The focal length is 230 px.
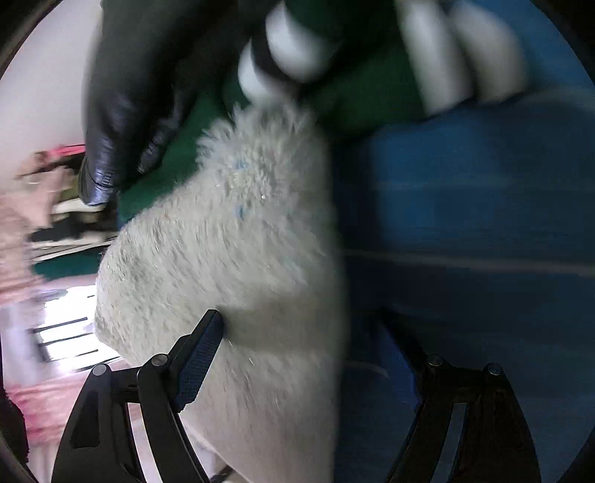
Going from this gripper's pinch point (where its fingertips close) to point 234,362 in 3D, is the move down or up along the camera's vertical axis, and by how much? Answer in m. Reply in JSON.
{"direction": "down", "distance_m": 0.027}

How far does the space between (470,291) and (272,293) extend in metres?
0.086

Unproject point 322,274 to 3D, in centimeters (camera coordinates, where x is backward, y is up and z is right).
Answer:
(-9.6, -1.1, 1.1)

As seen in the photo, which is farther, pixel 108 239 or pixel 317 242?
pixel 108 239

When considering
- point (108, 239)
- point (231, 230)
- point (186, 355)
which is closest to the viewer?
point (186, 355)

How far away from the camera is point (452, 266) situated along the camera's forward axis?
0.077 meters

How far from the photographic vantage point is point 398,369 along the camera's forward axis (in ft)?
0.242

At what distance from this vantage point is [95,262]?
110.6 centimetres

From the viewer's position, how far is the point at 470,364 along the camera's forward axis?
73mm

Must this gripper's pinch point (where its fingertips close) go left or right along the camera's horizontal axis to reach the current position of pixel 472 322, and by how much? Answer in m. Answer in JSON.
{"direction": "right", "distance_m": 0.073}

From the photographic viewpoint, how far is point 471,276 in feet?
0.237

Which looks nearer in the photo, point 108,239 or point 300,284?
point 300,284

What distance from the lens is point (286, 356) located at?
0.102m

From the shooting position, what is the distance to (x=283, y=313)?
4.00 inches

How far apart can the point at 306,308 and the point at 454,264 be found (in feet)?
0.214

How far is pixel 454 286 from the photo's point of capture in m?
0.077

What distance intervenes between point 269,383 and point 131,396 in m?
0.071

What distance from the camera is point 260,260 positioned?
10.4 cm

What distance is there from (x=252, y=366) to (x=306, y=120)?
0.124 m

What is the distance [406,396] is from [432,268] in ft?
0.168

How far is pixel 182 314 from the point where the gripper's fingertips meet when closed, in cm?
7.7

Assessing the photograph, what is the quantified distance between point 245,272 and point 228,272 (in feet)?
0.036

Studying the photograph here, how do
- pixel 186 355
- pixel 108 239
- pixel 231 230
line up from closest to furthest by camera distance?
pixel 186 355
pixel 231 230
pixel 108 239

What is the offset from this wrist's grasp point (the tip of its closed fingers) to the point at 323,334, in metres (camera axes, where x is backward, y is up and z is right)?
(0.032, -0.002, 0.011)

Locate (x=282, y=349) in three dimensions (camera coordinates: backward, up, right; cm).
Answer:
(-10.3, -4.8, -0.6)

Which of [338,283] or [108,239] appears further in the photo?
[108,239]

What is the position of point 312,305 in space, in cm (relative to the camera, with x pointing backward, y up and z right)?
(-9.8, -2.5, 0.7)
